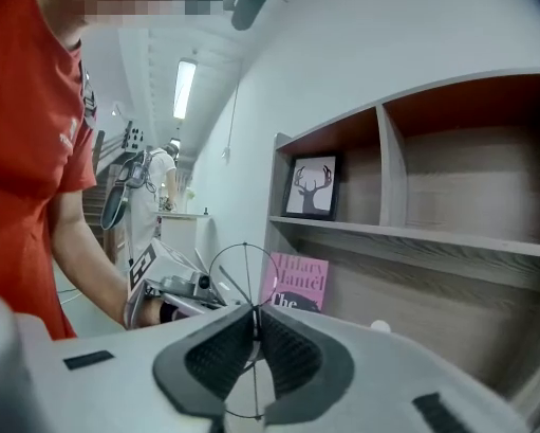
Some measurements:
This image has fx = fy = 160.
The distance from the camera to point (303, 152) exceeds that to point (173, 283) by 0.32 m.
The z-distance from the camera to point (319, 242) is 0.45 m.
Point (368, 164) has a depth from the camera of 0.36 m.
